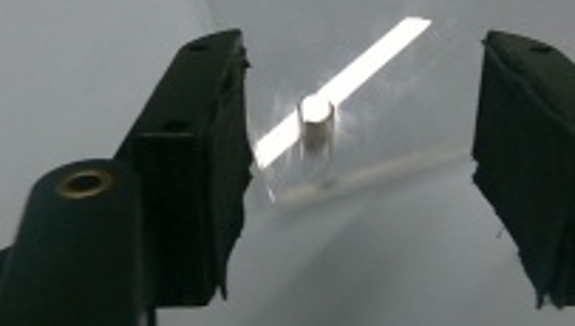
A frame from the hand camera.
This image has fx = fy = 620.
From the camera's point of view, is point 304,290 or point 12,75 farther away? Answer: point 12,75
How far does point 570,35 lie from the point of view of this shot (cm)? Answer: 16.0
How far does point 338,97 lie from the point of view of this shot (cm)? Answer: 15.3
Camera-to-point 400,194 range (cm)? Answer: 14.1
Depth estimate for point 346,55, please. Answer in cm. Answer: 15.9
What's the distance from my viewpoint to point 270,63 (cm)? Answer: 15.9
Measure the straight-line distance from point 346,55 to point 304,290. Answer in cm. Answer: 6.2
